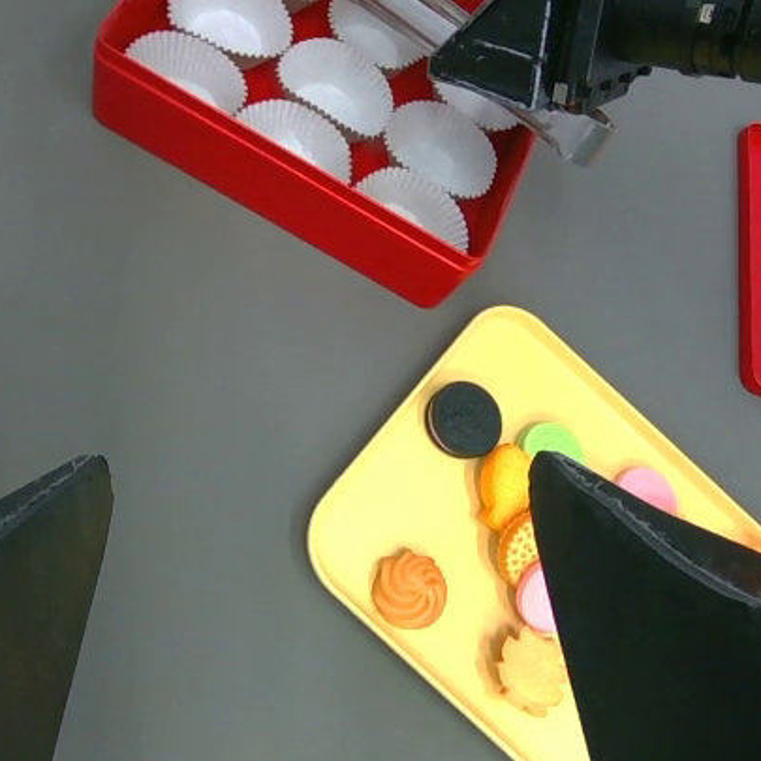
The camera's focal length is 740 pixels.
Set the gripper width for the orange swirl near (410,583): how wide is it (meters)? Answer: About 0.040 meters.
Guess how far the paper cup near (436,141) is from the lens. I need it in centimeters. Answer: About 48.7 centimeters.
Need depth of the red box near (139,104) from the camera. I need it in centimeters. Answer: About 41.0 centimeters.
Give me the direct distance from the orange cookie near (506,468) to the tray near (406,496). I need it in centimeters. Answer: About 5.9 centimeters.
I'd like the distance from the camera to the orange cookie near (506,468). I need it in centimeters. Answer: About 41.9 centimeters.
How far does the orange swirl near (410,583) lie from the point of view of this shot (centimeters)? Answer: About 38.8 centimeters.
